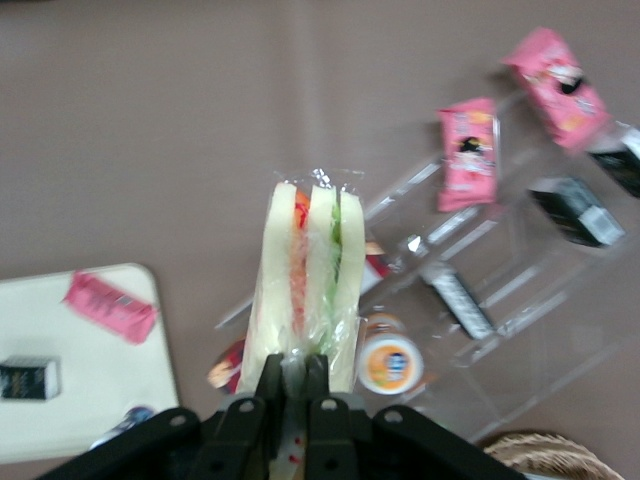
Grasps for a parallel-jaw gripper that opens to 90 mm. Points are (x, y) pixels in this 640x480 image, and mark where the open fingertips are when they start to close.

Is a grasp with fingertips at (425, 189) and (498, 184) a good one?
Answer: Yes

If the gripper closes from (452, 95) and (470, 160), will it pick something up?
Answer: No

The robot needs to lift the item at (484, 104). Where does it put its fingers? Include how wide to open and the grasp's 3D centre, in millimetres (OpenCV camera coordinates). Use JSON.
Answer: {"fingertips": [[430, 161], [496, 172]], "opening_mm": 79, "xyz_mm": [166, -88, 459]}

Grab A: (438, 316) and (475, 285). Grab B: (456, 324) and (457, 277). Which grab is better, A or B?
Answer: A

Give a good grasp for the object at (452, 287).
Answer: [[433, 311], [475, 283]]

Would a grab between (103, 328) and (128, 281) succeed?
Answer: Yes

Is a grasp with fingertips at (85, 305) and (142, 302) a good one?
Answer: No

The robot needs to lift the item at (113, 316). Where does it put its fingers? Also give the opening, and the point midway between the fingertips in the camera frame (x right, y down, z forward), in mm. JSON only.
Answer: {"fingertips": [[100, 328], [127, 279]], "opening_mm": 85, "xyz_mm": [-295, 89, 536]}

